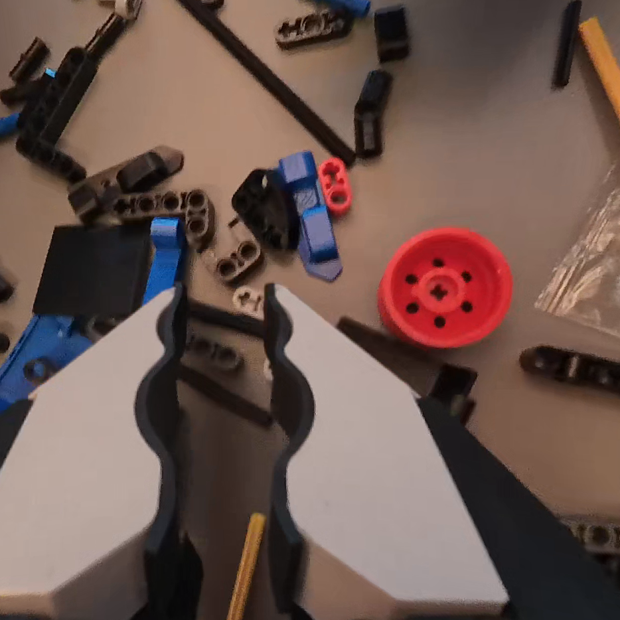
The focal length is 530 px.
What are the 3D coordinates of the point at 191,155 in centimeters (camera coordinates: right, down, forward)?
(-4.0, -4.9, 17.0)

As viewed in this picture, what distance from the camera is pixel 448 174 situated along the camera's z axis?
0.167m

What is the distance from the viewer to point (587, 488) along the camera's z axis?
6.03 inches

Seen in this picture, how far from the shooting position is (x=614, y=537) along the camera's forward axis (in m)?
0.144

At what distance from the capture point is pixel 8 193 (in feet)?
0.559

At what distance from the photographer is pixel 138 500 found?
0.231ft

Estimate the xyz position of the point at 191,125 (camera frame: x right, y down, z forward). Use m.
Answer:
(-0.040, -0.059, 0.172)

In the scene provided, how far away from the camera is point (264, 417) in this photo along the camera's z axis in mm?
155

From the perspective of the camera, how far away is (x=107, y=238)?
16.4 centimetres

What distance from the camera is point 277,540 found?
0.239 feet

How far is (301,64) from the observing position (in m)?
0.173
